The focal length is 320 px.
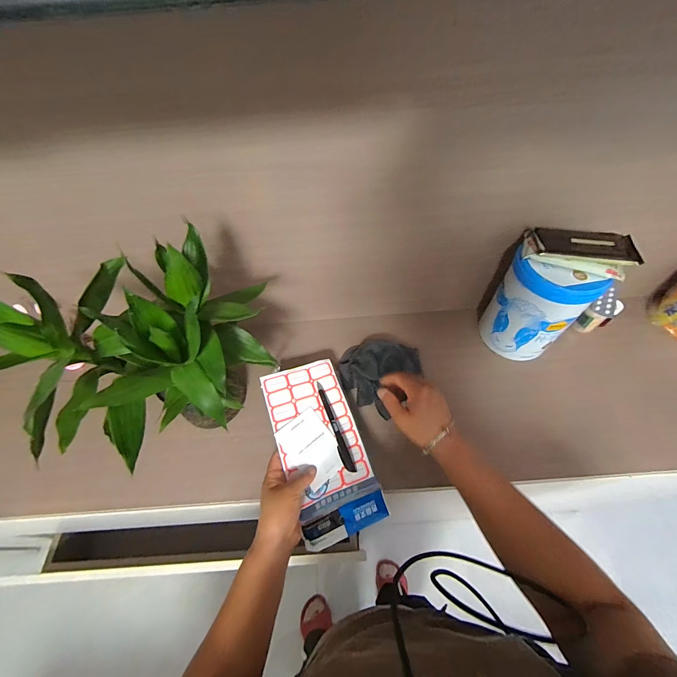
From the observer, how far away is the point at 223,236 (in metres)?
0.466

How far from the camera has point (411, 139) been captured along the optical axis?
0.404m

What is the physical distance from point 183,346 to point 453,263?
17.18 inches

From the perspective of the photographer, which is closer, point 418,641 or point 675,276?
point 418,641

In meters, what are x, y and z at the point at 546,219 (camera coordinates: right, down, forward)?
(0.327, -0.187, 0.496)

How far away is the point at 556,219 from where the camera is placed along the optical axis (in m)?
0.496

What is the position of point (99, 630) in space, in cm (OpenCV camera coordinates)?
(-85.8, 104.6, 112.9)

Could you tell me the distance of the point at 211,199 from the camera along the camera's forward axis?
0.434 meters

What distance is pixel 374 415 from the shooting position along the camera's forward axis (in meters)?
0.535

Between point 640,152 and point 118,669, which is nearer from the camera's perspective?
point 640,152

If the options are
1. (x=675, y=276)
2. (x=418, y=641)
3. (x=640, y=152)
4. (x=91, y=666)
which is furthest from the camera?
(x=91, y=666)

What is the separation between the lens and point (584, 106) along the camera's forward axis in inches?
15.11

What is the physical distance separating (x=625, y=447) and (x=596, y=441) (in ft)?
0.127

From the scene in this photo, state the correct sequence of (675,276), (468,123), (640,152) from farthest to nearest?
(675,276)
(640,152)
(468,123)

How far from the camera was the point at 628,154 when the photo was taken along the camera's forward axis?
1.397 ft

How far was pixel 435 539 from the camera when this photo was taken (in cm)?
110.3

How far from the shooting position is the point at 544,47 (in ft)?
1.049

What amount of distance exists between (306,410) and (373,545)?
97.6cm

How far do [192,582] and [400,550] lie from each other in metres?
0.846

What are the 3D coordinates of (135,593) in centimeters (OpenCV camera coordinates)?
(-77.0, 96.6, 119.5)

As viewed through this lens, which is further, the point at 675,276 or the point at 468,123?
the point at 675,276

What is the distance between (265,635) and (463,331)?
54.1 cm
